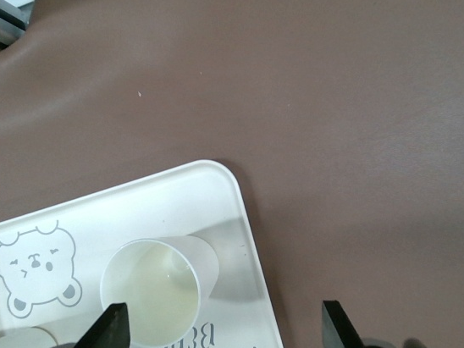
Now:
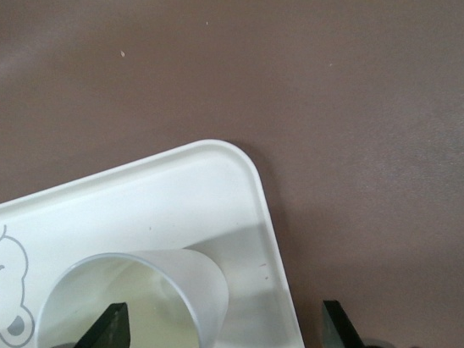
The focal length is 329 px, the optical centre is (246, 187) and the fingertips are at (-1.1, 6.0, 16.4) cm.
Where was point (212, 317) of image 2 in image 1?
[208, 281]
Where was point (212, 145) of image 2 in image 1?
[205, 163]
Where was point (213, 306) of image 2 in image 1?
[209, 275]
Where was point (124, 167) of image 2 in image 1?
[143, 179]
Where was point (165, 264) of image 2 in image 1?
[176, 245]
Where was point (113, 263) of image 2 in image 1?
[143, 246]
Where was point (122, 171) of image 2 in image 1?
[141, 182]
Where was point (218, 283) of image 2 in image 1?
[212, 259]
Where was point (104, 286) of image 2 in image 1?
[136, 262]
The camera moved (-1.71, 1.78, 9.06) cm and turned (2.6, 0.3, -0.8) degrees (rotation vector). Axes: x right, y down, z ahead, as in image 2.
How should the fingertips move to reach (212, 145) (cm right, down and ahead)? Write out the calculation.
Same point in image 1: (205, 163)
Lens distortion: small
Without the rotation = (205, 163) rotated by (-2.6, -0.3, 0.8) degrees = (204, 177)
Shift in y = 177 - 145 = 32 px
Pixels from centre = 177 - 187 = -10 px
Depth = (focal length * move down - pixels from centre * move ahead) / shift = (329 * 1.78 - (-10) * 9.06) / 32 = (585.62 - (-90.6)) / 32 = 676.22 / 32 = 21.1 cm
Right of the camera = (x - centre x) * depth / focal length = (212 - 246) * 21.1 / 329 = -2.2 cm
Down from the camera = (y - centre y) * depth / focal length = (145 - 187) * 21.1 / 329 = -2.7 cm
Offset = (right, down, depth) - fingertips = (-2.2, -2.7, 21.1) - (-1.1, 6.0, 16.4) = (-1.1, -8.7, 4.7) cm
Would closing now pinch that exact spot? no
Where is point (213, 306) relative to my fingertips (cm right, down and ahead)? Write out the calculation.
Same point in image 1: (209, 275)
Lens distortion: small, but the point shifts too little to triangulate reliably
Depth by eye: about 16.7 cm
Right of the camera = (x - centre x) * depth / focal length = (213 - 246) * 16.7 / 329 = -1.7 cm
Down from the camera = (y - centre y) * depth / focal length = (306 - 187) * 16.7 / 329 = 6.0 cm
Offset = (right, down, depth) - fingertips = (-1.7, 6.0, 16.7) - (-1.1, 6.0, 16.4) = (-0.6, 0.0, 0.3) cm
Would closing now pinch that exact spot? yes
